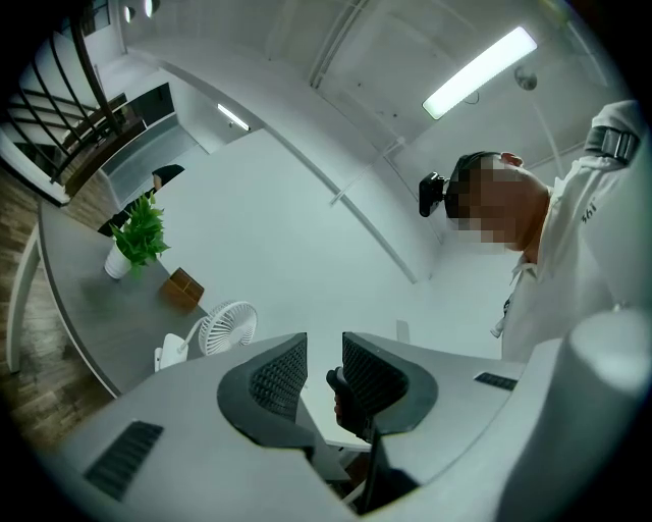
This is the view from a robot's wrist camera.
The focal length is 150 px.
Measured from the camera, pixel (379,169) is 1.64 metres away.
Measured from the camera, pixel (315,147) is 1.33 metres away.
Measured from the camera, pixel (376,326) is 1.29 metres away.
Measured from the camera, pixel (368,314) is 1.28 metres away.
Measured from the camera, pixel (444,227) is 1.83 metres away.
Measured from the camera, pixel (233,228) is 0.97 metres away.
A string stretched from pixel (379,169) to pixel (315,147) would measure 0.81 metres.
